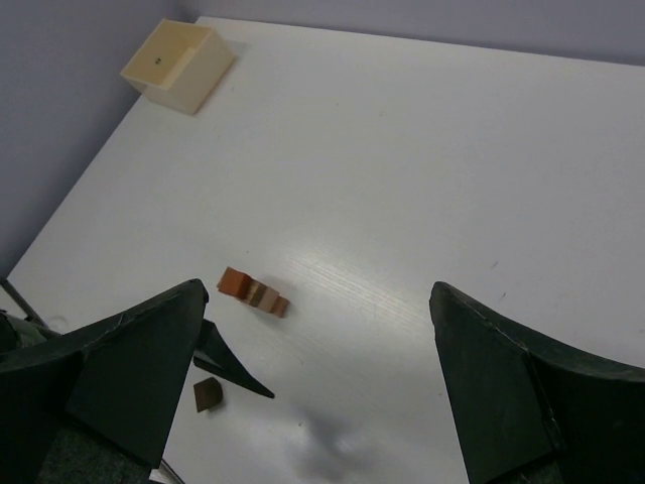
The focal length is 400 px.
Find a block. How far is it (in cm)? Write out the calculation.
Position in the image: (209, 393)
Edges: (203, 381), (212, 407)
Span in pixels = √((212 - 203)² + (407 - 381)²) = 28 px
Physical span ≈ 3.3 cm
Distance from the camera = focal length × physical span / span in pixels = 400 × 3.3 / 28 = 47.1 cm
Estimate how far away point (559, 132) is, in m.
0.466
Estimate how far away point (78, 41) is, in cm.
77.8
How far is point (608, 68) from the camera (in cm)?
47.3
